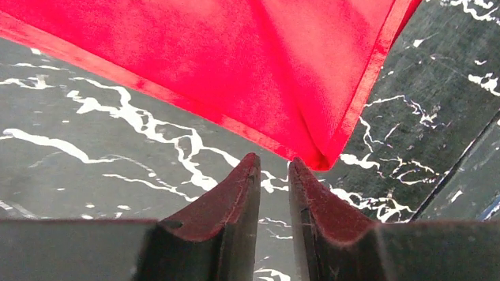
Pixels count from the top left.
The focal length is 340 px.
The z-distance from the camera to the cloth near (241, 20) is 201 mm.
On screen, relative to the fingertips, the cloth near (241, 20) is higher.
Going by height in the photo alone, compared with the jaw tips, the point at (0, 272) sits lower.
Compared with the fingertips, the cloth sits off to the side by 19 mm left.
